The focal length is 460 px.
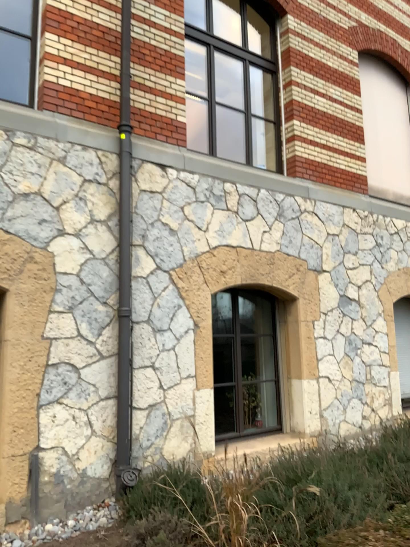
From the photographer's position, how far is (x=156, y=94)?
4.96 metres

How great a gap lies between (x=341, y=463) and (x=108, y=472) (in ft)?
6.29

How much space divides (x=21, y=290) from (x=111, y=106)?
6.77 ft

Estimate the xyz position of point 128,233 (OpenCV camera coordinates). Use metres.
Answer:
(-0.72, -0.33, 4.33)

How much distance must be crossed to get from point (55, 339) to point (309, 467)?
7.32ft

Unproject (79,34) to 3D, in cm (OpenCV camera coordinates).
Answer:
(-122, -227, 445)

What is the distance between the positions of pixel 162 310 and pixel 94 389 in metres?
0.98

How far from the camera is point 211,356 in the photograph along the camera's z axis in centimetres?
488

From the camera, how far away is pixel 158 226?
179 inches

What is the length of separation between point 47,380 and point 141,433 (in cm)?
100

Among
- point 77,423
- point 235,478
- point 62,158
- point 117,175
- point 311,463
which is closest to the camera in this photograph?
point 235,478

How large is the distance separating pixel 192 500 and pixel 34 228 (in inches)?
98.1

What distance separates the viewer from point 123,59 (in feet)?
14.9

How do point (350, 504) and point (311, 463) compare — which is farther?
point (311, 463)

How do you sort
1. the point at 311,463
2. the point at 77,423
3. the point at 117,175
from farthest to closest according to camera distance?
the point at 117,175
the point at 77,423
the point at 311,463

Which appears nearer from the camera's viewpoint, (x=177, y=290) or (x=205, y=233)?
(x=177, y=290)

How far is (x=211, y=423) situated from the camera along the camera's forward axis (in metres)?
4.62

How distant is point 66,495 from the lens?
364 centimetres

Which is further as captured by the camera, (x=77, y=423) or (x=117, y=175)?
(x=117, y=175)

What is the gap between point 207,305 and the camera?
474cm

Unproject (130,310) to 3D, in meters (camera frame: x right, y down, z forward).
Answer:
(-0.68, 0.39, 4.23)

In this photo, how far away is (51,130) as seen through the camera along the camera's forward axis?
403 centimetres

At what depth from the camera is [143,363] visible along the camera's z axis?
4242 millimetres
